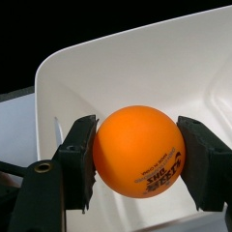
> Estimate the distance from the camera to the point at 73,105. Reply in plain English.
Looks like 26.4 centimeters.
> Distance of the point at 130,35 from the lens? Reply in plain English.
It's roughly 22.7 centimeters from the lens.
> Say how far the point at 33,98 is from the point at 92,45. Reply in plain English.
Somewhere around 20.7 centimeters.
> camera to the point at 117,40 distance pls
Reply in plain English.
Around 22.8 centimeters.
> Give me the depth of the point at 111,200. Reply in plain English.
Depth: 26.4 centimeters.
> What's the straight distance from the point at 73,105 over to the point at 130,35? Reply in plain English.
Close to 10.8 centimeters.
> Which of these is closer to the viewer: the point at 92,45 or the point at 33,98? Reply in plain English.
The point at 92,45, by the look of it.
